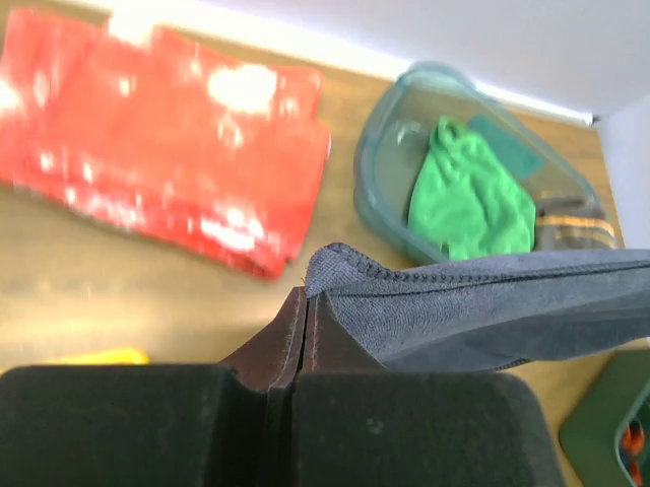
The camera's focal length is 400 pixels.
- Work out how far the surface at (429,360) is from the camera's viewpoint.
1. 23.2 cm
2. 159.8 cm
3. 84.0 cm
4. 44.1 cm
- 1. 23.2 cm
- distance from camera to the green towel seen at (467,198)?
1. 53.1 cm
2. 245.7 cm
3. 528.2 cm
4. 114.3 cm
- 1. 53.1 cm
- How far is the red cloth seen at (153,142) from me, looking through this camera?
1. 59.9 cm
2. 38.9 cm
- 2. 38.9 cm
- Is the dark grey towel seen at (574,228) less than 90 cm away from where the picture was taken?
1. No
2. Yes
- 2. Yes
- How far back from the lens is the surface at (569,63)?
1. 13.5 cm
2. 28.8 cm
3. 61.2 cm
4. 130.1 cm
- 3. 61.2 cm
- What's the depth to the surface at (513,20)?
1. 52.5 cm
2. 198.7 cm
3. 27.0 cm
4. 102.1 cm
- 1. 52.5 cm
